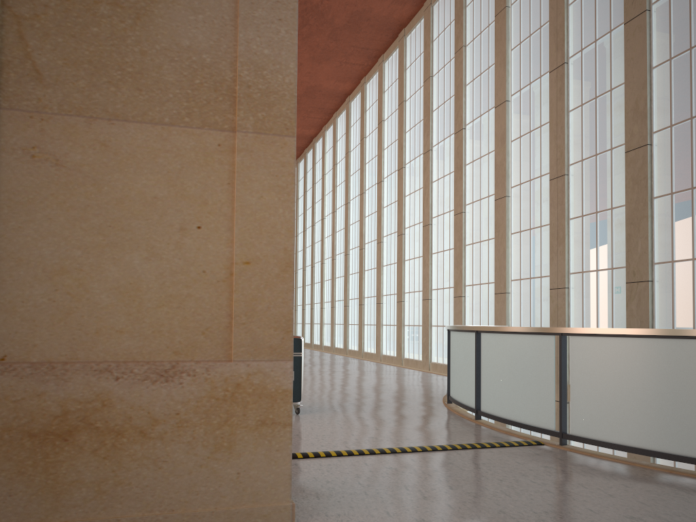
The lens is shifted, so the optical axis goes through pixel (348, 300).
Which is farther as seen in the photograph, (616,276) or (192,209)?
(616,276)

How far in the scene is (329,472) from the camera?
728 cm

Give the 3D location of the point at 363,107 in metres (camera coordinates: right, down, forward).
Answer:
(1.01, -12.19, 37.92)

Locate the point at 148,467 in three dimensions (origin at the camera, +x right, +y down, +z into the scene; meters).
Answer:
(-1.69, 1.42, 5.11)

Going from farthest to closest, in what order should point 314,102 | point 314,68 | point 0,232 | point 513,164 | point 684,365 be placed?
point 314,102, point 314,68, point 513,164, point 684,365, point 0,232

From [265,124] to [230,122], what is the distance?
0.32 meters

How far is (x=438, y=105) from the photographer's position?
2767 cm

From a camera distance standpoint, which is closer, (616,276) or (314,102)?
(616,276)

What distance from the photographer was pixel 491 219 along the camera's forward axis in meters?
23.0

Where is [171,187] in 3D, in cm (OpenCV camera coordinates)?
(-154, -99, 527)

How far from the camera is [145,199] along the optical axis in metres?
5.20

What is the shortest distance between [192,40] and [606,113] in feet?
48.9

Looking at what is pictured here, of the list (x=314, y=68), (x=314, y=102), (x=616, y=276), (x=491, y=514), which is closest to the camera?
(x=491, y=514)

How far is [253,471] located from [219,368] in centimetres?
97

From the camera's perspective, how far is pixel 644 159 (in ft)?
50.7

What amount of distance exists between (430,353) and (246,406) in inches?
907

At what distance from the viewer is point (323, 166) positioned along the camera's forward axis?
4758cm

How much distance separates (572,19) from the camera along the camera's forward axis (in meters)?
18.6

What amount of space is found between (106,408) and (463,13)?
81.9 ft

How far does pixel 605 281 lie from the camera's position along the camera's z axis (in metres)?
17.0

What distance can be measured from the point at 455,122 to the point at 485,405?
1772 cm

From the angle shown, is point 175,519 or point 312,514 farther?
point 312,514

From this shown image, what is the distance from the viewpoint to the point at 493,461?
7.94 meters
